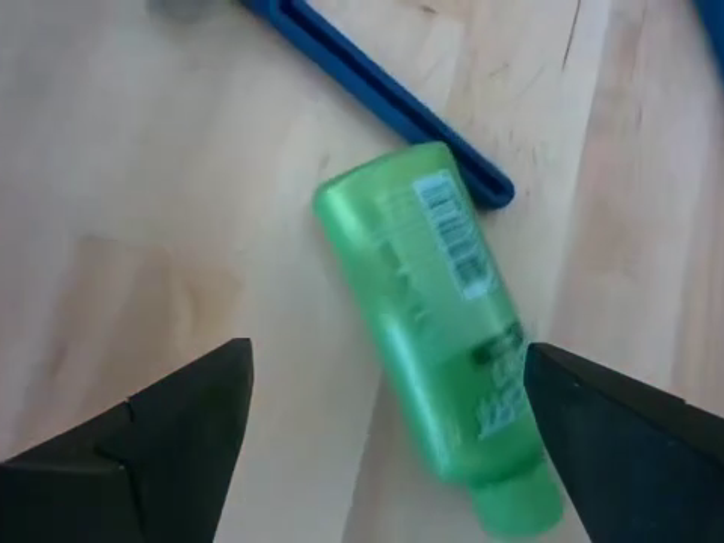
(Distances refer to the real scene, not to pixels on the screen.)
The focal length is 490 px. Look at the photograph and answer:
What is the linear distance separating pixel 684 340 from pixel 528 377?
0.09 m

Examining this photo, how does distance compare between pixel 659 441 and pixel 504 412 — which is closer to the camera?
pixel 659 441

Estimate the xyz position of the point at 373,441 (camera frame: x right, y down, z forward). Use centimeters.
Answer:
(0.3, 4.7, 13.6)

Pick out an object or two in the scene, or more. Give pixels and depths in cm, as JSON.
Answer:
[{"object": "bright green tube", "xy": [441, 323], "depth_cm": 11.6}, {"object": "blue razor", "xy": [373, 94], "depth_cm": 13.9}]

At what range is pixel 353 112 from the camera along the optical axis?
145mm

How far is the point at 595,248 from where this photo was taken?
0.16 m

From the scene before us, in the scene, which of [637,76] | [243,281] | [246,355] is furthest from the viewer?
[637,76]

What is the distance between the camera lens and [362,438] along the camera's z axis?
0.14 meters

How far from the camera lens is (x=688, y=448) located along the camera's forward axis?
0.06 meters

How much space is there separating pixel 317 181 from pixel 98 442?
95 millimetres

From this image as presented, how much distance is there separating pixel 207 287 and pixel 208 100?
0.05 m

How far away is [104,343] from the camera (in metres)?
0.12

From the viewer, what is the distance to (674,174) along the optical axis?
170 millimetres

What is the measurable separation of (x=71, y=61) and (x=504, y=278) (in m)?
0.14

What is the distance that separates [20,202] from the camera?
0.12 metres

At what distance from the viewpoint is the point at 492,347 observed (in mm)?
118

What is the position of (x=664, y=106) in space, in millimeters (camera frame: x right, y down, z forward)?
(105, -58, 173)
